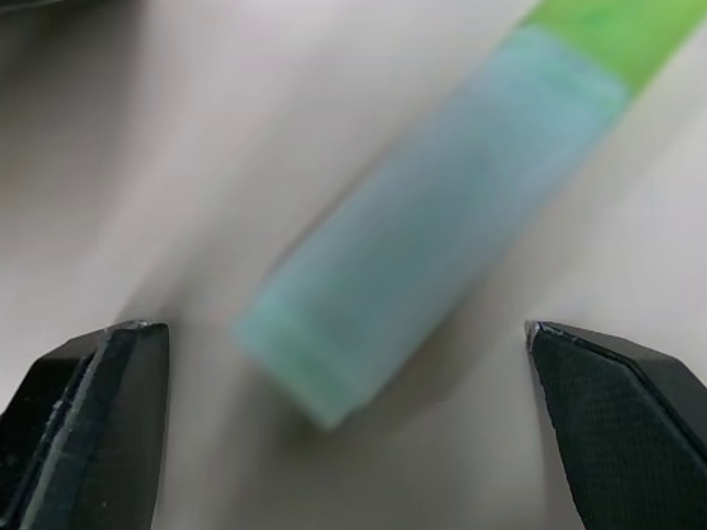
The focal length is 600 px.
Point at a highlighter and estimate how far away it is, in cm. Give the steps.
Pixel: (458, 207)
Opposite edges: (426, 118), (533, 213)
Size in pixels = √((533 - 426)² + (213 - 118)²) = 143 px
Actual size ≈ 2.4 cm
Distance = focal length · actual size / size in pixels = 600 · 2.4 / 143 = 10.1 cm
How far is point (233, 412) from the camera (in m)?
0.096
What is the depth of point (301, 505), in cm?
9.3
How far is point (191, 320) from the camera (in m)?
0.101
